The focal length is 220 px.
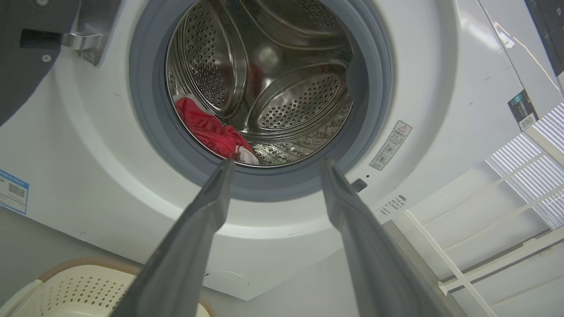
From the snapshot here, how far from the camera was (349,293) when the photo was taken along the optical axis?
897 mm

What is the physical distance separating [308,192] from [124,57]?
0.324 m

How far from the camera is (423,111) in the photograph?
0.295 m

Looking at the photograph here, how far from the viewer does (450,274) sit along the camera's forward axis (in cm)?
213.8

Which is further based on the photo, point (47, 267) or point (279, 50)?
point (279, 50)

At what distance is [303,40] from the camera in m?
0.587

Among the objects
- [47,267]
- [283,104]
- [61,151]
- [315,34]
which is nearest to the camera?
[61,151]

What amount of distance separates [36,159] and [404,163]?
56.5 centimetres

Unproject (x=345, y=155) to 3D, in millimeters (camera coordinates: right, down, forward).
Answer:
(100, 3, 338)

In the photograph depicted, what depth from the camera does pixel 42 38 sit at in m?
0.189

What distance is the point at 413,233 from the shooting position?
88.79 inches

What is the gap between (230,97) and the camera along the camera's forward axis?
0.686 metres

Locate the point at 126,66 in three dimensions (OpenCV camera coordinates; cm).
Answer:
(-19.1, -10.7, 26.5)

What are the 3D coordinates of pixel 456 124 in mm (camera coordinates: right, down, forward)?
(237, -39, 287)

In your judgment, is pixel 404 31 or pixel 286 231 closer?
pixel 404 31

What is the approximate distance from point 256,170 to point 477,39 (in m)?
0.372

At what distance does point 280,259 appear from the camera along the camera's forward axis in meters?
0.463

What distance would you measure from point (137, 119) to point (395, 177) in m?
0.399

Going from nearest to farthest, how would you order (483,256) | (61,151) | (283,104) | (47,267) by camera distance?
(61,151), (47,267), (283,104), (483,256)

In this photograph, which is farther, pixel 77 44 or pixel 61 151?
pixel 61 151

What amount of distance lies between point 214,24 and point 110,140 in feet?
1.391

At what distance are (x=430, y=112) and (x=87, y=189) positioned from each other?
536mm

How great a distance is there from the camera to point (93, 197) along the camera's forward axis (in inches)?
14.10
